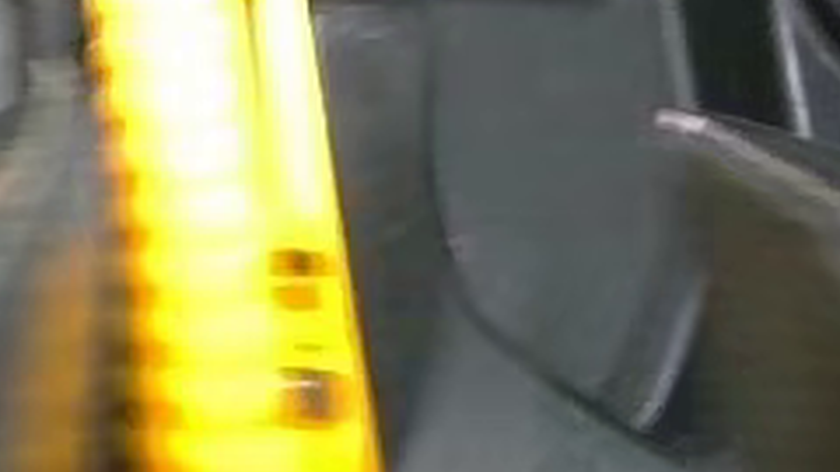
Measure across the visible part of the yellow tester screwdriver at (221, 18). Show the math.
Physical size ≈ 1.8 cm
Opposite edges: (91, 31), (307, 10)
Size in pixels = sqrt((307 - 91)^2 + (31 - 10)^2) = 217 px
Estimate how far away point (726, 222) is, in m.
0.095
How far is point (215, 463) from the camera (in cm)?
9.6
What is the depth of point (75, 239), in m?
0.085
